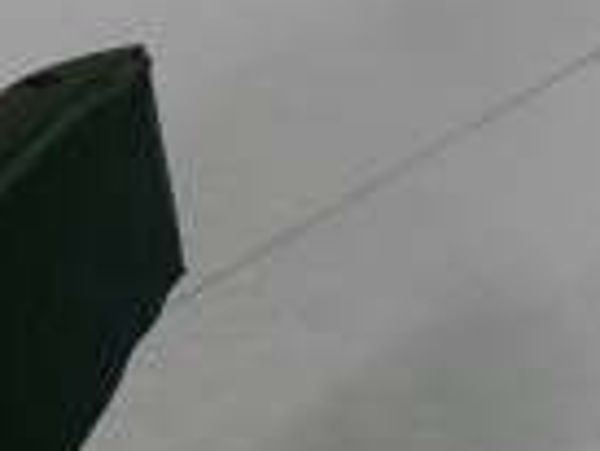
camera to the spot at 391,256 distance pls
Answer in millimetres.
~152 mm.
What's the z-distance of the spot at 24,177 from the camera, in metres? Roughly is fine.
~0.08 m.
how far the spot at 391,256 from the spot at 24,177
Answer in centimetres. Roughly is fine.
~8 cm.
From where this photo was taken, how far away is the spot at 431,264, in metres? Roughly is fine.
~0.15 m.
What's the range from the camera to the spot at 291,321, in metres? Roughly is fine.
~0.15 m.
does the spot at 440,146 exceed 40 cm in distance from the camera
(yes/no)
No.
